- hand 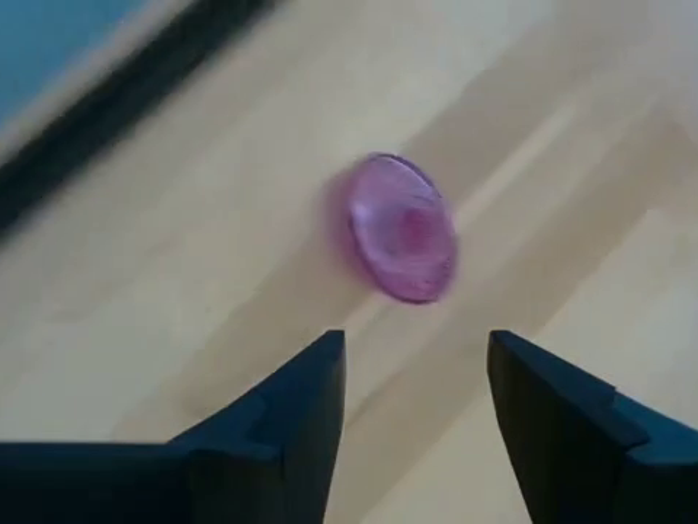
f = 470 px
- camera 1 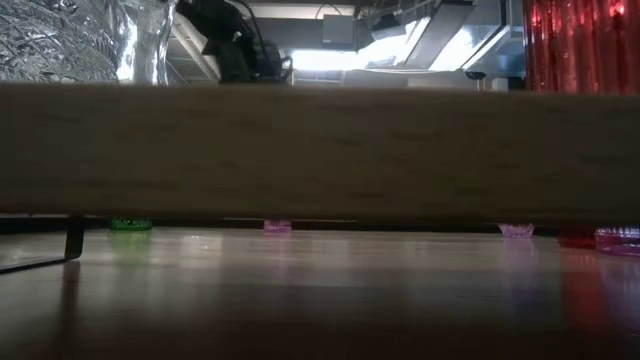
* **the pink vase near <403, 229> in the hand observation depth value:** 19cm.
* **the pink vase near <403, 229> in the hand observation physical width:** 4cm.
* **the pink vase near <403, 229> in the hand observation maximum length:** 6cm.
